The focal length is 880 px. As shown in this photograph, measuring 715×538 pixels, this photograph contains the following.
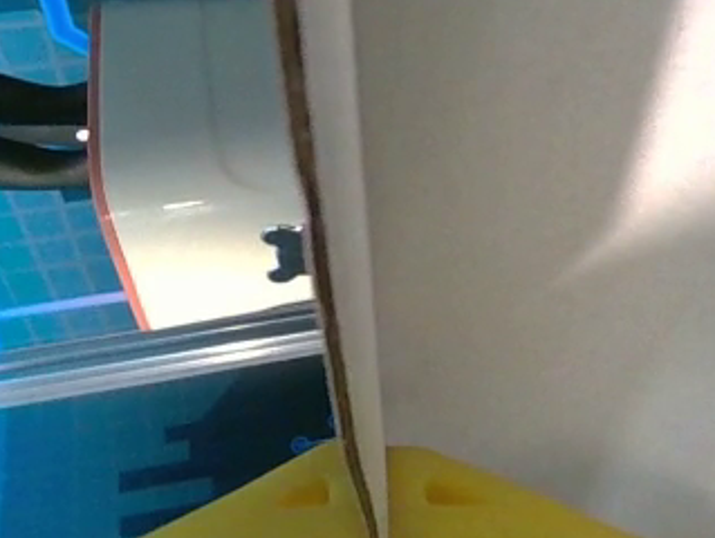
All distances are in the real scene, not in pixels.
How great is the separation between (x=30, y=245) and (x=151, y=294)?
407 millimetres

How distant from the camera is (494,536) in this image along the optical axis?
0.075m

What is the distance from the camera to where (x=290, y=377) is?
0.899 m

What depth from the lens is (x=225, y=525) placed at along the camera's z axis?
0.077m

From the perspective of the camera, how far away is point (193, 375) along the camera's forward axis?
2.944 ft

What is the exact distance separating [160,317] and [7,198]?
35.7 cm

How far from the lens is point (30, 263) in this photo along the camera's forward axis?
2.580 feet

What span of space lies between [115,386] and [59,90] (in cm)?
50.8

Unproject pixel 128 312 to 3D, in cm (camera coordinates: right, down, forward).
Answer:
(-22.3, 4.1, 86.9)

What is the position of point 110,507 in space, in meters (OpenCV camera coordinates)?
(-0.224, 0.215, 0.825)

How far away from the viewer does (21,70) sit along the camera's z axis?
61.7 cm

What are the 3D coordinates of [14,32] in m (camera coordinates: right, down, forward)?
(-0.236, -0.162, 0.591)

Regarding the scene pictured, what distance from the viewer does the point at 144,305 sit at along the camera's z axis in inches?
16.42

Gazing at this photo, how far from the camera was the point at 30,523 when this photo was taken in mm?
817

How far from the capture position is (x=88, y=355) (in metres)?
0.881
